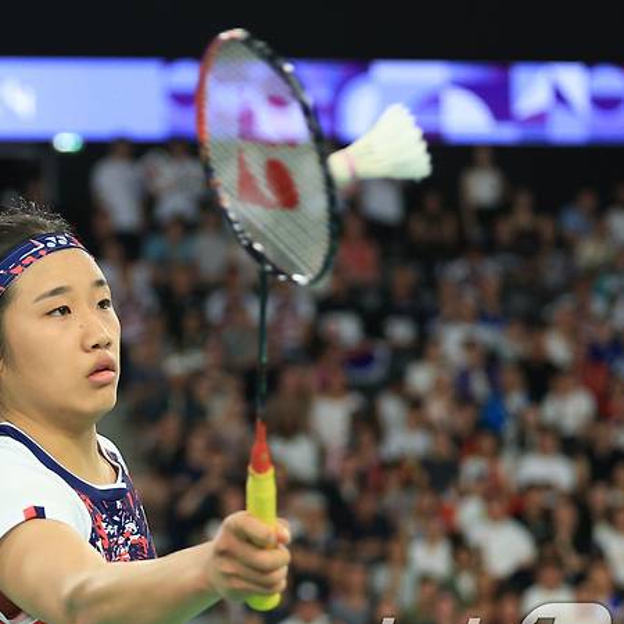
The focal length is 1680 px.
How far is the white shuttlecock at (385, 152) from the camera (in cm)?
288.9
